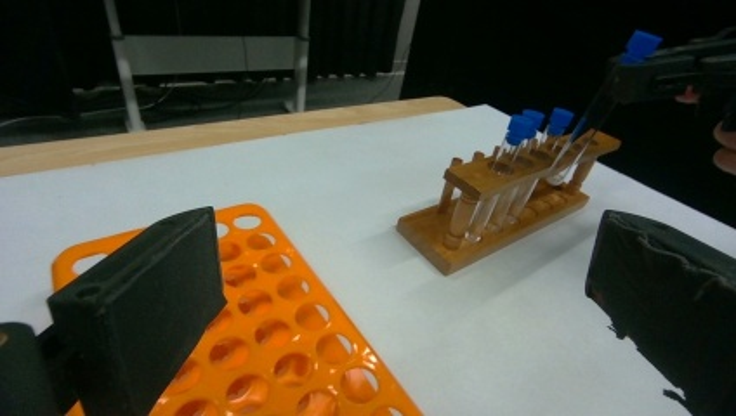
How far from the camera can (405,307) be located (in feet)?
0.919

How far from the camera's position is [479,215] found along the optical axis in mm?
323

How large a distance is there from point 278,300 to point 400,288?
11.6 centimetres

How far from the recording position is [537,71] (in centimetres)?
112.5

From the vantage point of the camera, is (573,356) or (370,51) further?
(370,51)

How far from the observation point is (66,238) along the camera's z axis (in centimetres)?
28.1

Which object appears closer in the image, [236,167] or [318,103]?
[236,167]

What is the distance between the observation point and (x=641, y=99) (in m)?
0.239

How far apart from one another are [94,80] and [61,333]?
2.278 metres

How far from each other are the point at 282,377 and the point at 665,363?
155mm

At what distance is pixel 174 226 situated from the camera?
0.074 metres

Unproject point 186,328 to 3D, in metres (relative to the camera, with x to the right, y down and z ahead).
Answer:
(-0.036, 0.023, 0.073)

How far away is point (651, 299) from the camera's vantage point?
68 millimetres

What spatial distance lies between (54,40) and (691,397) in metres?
1.715

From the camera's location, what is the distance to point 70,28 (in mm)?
1652

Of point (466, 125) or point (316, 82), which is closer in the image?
point (466, 125)

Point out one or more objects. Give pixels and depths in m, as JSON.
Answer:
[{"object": "wooden rack", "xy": [504, 215], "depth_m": 0.357}]

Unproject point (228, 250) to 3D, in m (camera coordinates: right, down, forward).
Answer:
(-0.088, 0.026, 0.237)
